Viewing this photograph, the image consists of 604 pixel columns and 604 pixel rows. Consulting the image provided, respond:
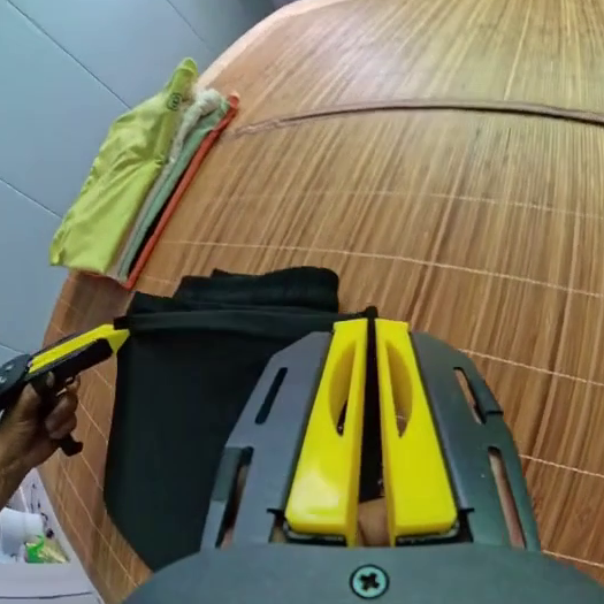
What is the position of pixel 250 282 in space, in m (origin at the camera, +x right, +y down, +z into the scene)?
(-0.046, -0.017, 0.284)

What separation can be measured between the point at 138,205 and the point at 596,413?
551 millimetres

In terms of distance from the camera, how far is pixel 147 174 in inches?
17.74

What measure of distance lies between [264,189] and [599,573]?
43.0cm

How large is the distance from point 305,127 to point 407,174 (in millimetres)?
181

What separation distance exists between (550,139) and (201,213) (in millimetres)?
392

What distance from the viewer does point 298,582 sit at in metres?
0.041

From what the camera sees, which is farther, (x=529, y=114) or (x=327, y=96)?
(x=327, y=96)

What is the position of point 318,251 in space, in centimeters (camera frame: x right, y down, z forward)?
(1.2, -4.2, 26.8)

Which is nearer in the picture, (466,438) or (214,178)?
(466,438)

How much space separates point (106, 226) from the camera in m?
0.452

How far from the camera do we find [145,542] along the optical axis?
0.260 m

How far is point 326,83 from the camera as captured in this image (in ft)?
1.317

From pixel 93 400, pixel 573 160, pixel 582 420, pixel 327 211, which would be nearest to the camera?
pixel 582 420

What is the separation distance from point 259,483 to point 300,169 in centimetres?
32.2

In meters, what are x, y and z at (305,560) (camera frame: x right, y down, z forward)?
(-0.002, 0.043, 0.044)

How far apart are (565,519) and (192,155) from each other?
600 millimetres

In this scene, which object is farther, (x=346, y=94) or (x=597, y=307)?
(x=346, y=94)

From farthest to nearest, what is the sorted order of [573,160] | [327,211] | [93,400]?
[93,400] > [327,211] > [573,160]

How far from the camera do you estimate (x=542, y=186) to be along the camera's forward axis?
0.180 meters

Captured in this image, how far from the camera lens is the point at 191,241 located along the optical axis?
39.7 cm

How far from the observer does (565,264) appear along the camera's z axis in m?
0.153

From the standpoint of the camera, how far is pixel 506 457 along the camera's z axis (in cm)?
5.7
